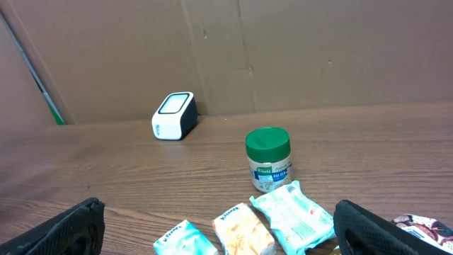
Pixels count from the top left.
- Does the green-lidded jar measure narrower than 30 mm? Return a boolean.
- false
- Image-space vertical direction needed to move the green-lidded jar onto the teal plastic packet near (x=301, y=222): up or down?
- down
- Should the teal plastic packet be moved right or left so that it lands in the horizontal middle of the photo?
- left
